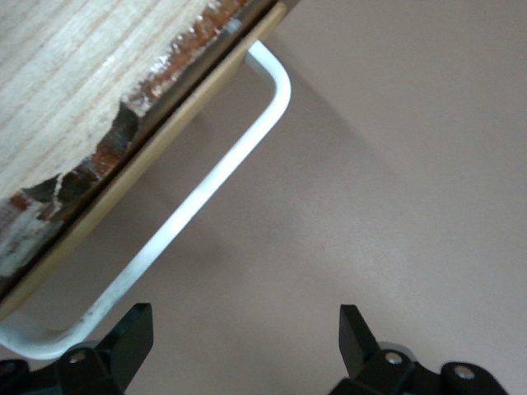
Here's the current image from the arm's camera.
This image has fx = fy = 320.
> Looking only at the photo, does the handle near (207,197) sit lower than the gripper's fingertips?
No.
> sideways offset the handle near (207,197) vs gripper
Maybe 15 mm left.
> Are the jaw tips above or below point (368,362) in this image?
In the image, the jaw tips are above point (368,362).
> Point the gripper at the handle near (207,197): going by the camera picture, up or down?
Up, toward the handle near (207,197).
